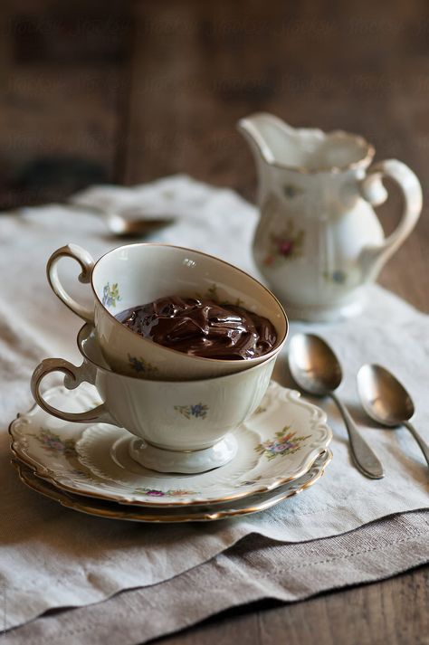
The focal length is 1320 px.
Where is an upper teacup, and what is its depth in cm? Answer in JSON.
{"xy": [152, 285], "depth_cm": 63.9}
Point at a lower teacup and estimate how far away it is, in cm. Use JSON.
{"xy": [162, 409], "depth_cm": 56.9}
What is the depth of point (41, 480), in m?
0.581
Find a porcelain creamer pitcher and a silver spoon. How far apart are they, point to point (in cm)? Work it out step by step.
Porcelain creamer pitcher: pixel (323, 216), depth ≈ 76.9 cm
Silver spoon: pixel (323, 383), depth ≈ 69.1 cm
Difference across the image ≈ 9.4 cm
Depth difference = 76.9 − 69.1 = 7.8 cm
Straight-line distance = √(difference across the image² + depth difference²) = √(9.4² + 7.8²) = 12.2 cm
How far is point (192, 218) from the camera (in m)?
0.931
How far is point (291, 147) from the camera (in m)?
0.825
